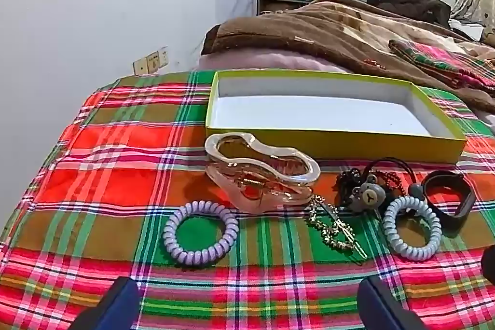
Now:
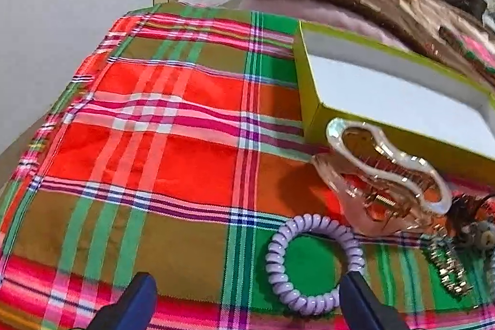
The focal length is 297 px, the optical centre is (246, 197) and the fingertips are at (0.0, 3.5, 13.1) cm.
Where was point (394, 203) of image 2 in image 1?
[260, 182]
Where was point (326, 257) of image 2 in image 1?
[211, 229]
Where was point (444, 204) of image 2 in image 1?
[311, 175]
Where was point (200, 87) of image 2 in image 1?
[139, 136]
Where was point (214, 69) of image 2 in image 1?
[151, 122]
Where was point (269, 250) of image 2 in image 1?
[165, 225]
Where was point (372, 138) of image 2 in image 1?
[245, 142]
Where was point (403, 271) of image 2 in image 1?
[282, 235]
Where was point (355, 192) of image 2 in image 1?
[231, 181]
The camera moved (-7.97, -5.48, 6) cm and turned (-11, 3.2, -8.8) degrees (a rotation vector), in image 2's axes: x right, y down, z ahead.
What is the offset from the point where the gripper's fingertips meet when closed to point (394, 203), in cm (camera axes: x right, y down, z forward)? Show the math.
Same point in image 1: (260, 182)
Lens distortion: too large to triangulate
Depth ≈ 14.9 cm
Right of the camera ≈ 8.1 cm
Down from the camera ≈ 0.4 cm
Offset = (right, down, depth) − fingertips = (8.1, 0.4, 14.9) − (0.0, 3.5, 13.1) = (8.1, -3.1, 1.8) cm
Between the fingers? no
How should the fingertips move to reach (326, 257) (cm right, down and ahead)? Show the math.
Same point in image 1: (211, 229)
Lens distortion: small
With the camera's turn undone = (211, 229) rotated by (11, -3.2, 8.8) degrees = (194, 165)
Disparity in x = 194 − 326 = -132 px
Pixels from centre = 194 − 246 = -52 px
Depth = (focal length × move right − pixels from centre × move ahead) / disparity = (297 × (-7.97) − (-52) × 6) / (-132) = (-2367.09 − (-312)) / (-132) = -2055.09 / (-132) = 15.6 cm
Right of the camera ≈ 4.4 cm
Down from the camera ≈ 3.3 cm
Offset = (right, down, depth) − fingertips = (4.4, 3.3, 15.6) − (0.0, 3.5, 13.1) = (4.4, -0.2, 2.5) cm
Between the fingers? no
